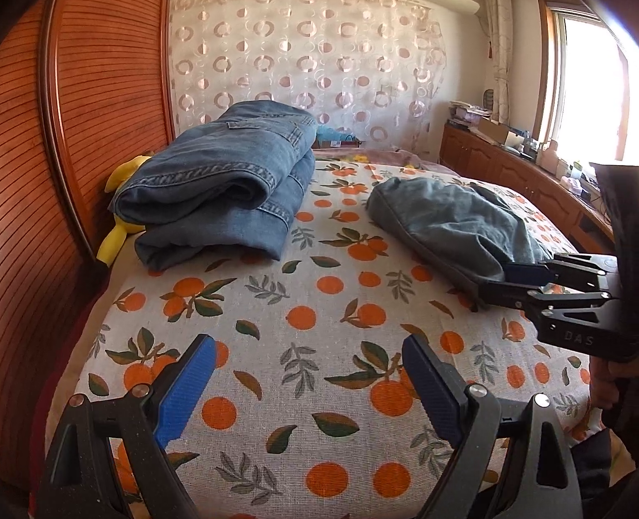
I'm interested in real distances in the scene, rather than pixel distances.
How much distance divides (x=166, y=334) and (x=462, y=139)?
91.18 inches

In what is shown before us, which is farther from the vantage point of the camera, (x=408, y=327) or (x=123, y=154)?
(x=123, y=154)

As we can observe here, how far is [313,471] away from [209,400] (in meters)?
0.07

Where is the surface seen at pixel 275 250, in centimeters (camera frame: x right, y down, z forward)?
(-3.6, -0.8, 21.3)

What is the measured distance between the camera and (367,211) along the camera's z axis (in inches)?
12.04

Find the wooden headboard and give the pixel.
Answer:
(65, 137)

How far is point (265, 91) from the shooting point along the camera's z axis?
170.2 centimetres

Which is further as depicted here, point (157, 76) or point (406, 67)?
point (406, 67)

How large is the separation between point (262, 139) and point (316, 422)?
0.723 feet

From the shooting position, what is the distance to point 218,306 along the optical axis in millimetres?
182

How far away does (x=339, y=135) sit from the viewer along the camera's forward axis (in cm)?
193.7

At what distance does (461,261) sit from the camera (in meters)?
0.20

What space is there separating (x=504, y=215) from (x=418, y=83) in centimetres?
214.8

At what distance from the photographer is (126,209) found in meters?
0.17

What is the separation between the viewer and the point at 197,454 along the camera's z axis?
0.324 feet

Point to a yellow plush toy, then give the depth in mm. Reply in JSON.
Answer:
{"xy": [119, 237], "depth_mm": 535}

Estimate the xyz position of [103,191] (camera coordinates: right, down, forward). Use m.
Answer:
(-0.640, -0.216, 0.544)

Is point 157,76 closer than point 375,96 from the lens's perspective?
Yes

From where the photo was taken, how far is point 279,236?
0.22 metres
